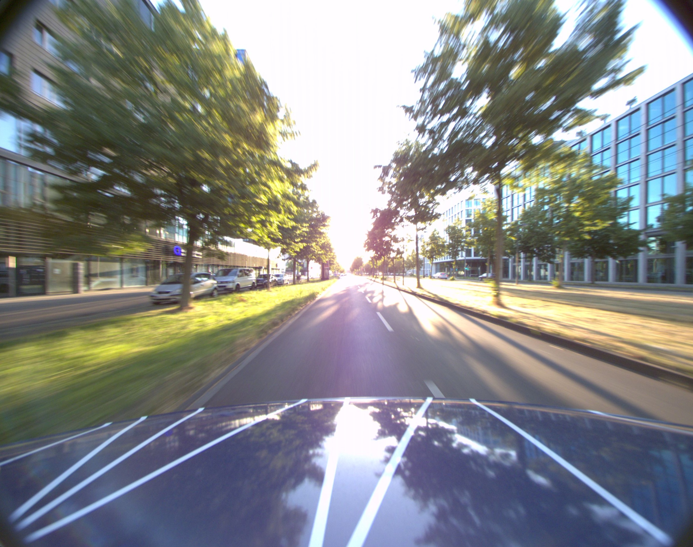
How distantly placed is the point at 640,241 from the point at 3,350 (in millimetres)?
45625

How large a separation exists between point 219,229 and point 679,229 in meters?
33.8

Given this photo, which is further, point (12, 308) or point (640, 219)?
point (640, 219)

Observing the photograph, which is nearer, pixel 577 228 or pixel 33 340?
pixel 33 340

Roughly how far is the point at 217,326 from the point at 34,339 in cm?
395

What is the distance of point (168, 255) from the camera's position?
26.1 m

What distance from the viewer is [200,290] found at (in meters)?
13.4

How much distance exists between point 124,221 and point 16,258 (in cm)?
1520

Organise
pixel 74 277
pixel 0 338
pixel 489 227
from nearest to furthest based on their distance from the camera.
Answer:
pixel 0 338 → pixel 74 277 → pixel 489 227

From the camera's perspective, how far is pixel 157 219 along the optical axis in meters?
7.79

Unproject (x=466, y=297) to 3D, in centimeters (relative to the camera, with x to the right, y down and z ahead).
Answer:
(686, 121, 1406)

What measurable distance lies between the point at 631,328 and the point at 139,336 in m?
12.7

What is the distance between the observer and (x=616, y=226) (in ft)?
90.4

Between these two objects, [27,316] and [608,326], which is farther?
[27,316]

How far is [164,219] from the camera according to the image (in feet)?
29.3

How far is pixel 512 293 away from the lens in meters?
15.2

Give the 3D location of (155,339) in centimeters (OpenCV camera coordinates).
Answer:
(-478, 158, 605)

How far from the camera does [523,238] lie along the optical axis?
125 feet

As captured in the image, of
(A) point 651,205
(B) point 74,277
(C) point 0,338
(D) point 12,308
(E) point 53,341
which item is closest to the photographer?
(E) point 53,341

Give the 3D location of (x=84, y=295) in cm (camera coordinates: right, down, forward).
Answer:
(-1781, 131, 1645)

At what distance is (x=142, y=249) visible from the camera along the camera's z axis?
5.86 m

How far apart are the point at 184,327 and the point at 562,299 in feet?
54.0

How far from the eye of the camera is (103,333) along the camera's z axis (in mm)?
6334
